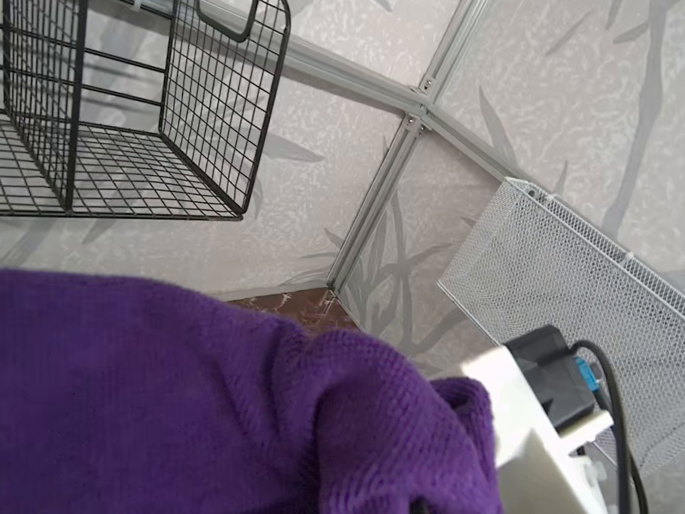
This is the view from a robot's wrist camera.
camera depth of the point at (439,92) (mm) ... 709
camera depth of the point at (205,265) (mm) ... 671
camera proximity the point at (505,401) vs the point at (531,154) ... point at (505,401)
